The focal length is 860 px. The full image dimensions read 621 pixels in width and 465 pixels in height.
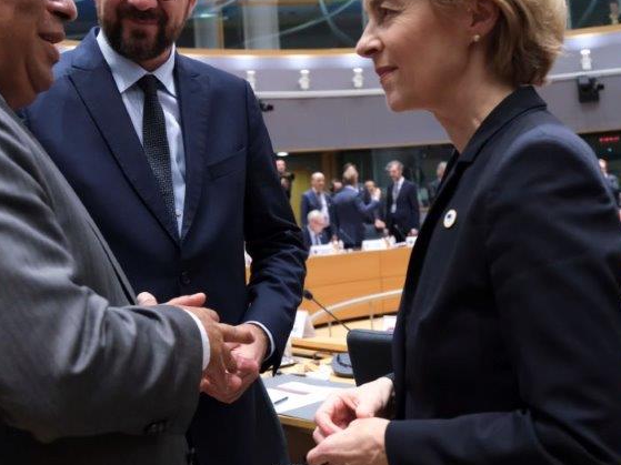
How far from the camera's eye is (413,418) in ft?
4.31

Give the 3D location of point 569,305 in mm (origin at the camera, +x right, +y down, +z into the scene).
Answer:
(327, 92, 1099)

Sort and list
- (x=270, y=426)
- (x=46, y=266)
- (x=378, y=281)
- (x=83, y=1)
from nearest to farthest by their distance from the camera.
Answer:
(x=46, y=266)
(x=270, y=426)
(x=378, y=281)
(x=83, y=1)

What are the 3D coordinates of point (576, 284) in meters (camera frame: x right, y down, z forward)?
(0.34, 0.07, 1.10)

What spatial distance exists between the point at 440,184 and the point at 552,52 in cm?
27

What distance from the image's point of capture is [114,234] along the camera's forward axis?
1782mm

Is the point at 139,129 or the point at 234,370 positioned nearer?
the point at 234,370

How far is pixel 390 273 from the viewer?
11037 mm

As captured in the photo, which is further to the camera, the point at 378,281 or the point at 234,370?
the point at 378,281

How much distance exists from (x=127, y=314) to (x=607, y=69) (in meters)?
19.4

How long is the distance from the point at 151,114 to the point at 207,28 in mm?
17511

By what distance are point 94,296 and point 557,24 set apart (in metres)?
0.82

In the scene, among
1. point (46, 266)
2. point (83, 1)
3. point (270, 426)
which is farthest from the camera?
point (83, 1)

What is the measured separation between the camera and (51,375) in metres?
1.03

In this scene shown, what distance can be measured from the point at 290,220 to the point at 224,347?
0.84 m

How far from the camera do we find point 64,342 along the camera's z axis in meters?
1.04

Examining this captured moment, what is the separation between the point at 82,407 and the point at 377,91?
18.5 m

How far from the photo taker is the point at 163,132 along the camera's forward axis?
1913 mm

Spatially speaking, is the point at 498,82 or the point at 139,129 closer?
the point at 498,82

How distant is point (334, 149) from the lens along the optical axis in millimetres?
19349

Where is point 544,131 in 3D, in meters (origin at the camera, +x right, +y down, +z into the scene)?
(0.32, -0.14, 1.17)

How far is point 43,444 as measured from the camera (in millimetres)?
1173

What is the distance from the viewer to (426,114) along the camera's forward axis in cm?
1880
